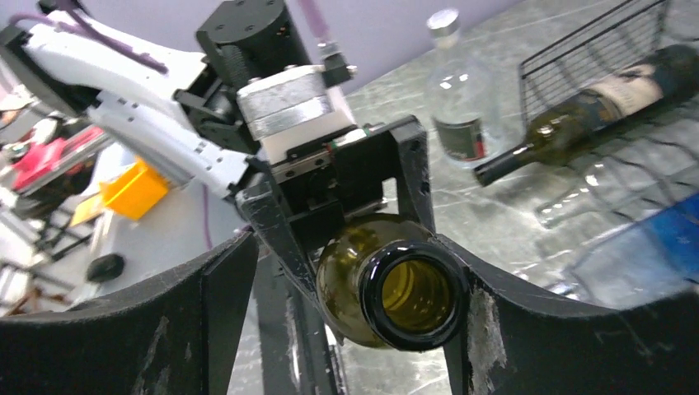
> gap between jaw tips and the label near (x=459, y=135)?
around 14.8 in
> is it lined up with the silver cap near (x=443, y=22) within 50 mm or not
no
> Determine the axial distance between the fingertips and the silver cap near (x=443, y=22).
around 12.4 in
